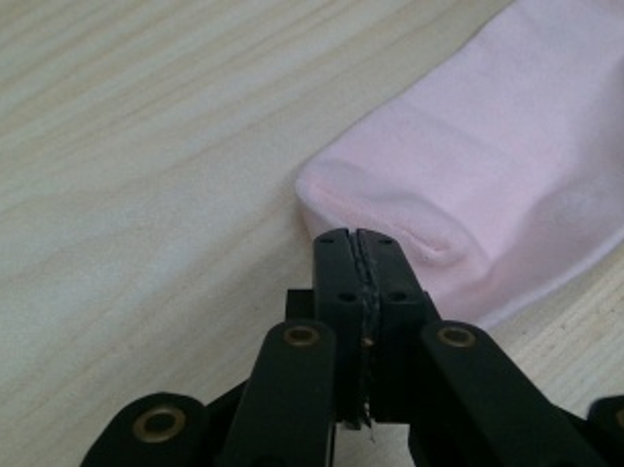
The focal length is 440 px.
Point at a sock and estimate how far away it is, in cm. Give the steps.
Pixel: (506, 168)
Edges: (470, 42), (609, 251)
Apparent size = sqrt((609 - 470)^2 + (251 - 42)^2) = 251 px
Real size: about 7.7 cm
Distance from the camera = focal length * real size / apparent size = 440 * 7.7 / 251 = 13.5 cm
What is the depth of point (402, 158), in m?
0.125
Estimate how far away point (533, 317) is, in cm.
12.1
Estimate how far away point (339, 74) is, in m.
0.136
